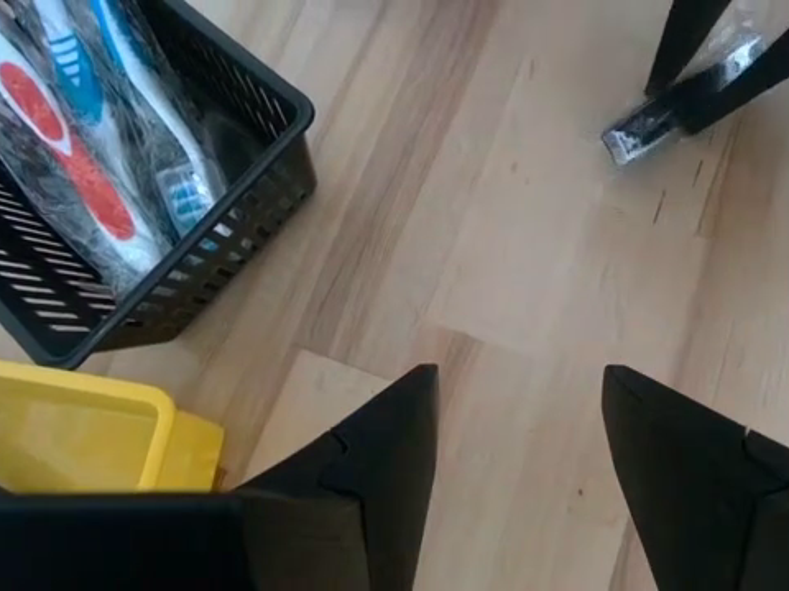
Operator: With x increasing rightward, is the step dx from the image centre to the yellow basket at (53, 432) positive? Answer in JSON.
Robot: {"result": "no"}
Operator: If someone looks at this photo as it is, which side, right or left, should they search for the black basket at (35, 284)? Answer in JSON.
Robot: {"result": "left"}
